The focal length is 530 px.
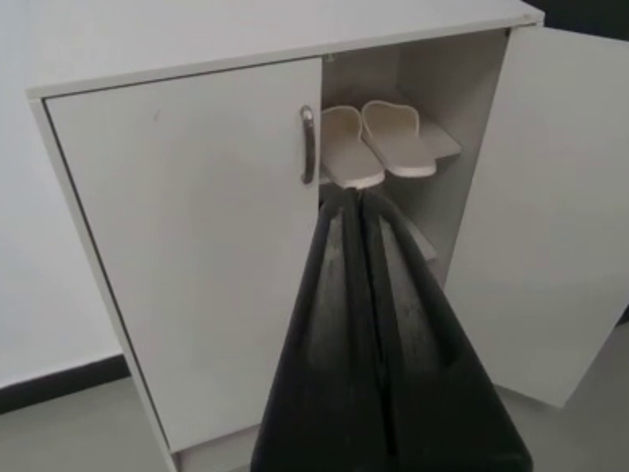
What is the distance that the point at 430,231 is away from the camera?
97.7 cm

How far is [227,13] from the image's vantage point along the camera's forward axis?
60.0cm

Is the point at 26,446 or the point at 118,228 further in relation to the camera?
the point at 26,446

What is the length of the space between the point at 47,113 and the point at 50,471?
90.1 cm

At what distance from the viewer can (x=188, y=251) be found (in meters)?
0.645

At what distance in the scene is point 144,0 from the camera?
2.081 ft

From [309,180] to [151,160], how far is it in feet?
0.613

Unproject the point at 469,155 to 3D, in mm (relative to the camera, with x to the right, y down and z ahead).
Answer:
(237, -123, 805)

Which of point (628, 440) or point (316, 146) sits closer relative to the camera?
point (316, 146)

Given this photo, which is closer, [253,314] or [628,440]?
[253,314]

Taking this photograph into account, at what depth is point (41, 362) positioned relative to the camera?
112.2cm

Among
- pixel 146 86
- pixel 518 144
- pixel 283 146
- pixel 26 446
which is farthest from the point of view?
pixel 26 446

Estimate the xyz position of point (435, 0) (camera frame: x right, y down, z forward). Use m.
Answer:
(0.150, -0.291, 0.646)

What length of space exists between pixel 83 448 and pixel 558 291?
98.7cm

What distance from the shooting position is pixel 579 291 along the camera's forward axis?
0.833 m

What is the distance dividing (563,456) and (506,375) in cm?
28.8

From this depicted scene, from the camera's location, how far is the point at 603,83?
24.66 inches

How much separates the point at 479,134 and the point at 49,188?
0.692m

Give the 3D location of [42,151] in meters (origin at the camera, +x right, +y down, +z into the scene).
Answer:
(-0.424, -0.133, 0.822)

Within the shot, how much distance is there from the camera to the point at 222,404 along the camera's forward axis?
896 mm

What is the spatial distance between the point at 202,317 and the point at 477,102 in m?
0.494

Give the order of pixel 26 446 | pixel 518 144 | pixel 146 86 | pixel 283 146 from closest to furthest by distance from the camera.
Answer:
pixel 146 86 → pixel 283 146 → pixel 518 144 → pixel 26 446

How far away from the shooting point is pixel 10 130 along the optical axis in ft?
2.616
